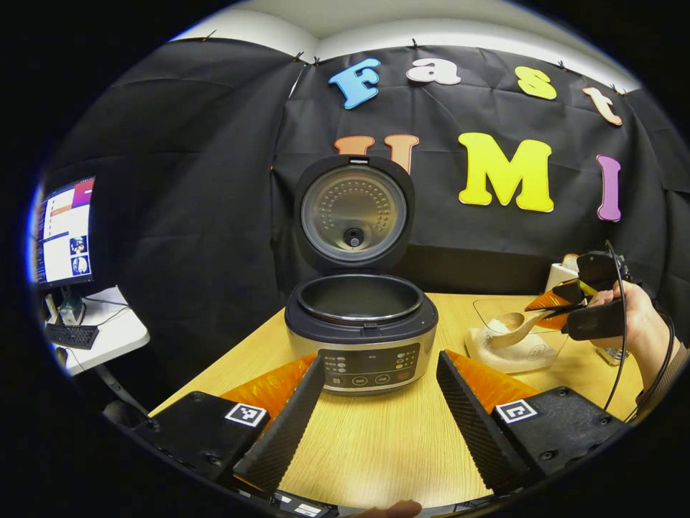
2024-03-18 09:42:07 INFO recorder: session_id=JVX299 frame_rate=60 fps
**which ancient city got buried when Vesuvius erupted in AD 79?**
Pompeii was buried by that eruption, along with nearby Herculaneum.

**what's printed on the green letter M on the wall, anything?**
No, and the M is yellow.

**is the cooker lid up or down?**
The lid is up, so the cooker is open.

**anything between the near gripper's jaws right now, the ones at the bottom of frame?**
Nothing, the jaws are empty.

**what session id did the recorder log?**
The recorder logged session id JVX299.

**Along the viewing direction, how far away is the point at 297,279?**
91.5 centimeters

